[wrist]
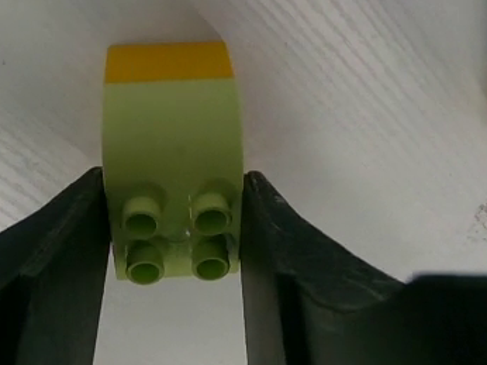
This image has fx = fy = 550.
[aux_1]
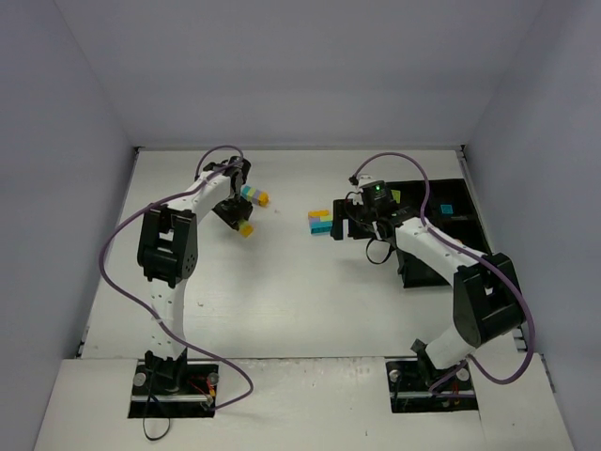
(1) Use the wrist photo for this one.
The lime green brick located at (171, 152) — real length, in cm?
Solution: 4.9
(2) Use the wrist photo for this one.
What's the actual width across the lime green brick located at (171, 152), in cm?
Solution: 3.1
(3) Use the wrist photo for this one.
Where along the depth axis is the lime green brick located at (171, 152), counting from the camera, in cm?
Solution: 12.4
